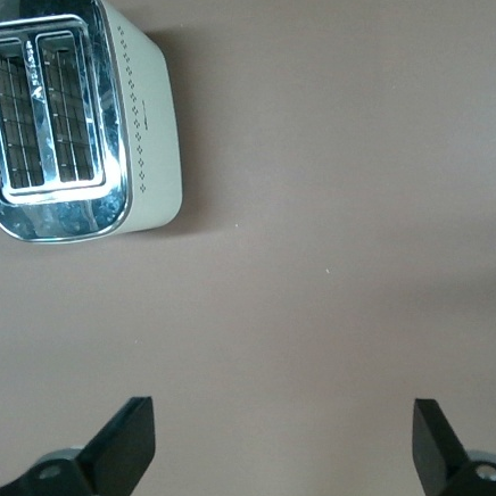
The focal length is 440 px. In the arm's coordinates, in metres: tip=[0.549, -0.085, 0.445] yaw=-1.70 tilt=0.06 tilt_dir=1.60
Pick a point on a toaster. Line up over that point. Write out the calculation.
Toaster: at (68, 94)
Spot straight below the gripper: (321, 272)
Offset right in the picture ≈ -0.257 m
Offset up in the picture ≈ 0.209 m
Picture right, in the arm's axes = (cos(yaw), sin(yaw)) = (cos(-1.70), sin(-1.70)) = (-0.129, -0.992)
Picture up, in the arm's axes = (-sin(yaw), cos(yaw)) = (0.992, -0.129)
Move = offset right × picture right + offset up × picture up = -0.257 × (-0.129, -0.992) + 0.209 × (0.992, -0.129) = (0.240, 0.228) m
New position = tip + move = (0.549, -0.085) + (0.240, 0.228) = (0.789, 0.143) m
Distance to move = √(0.240² + 0.228²) = 0.331 m
Lined up before the move (within 0.02 m)? 0.331 ≥ 0.02, so no
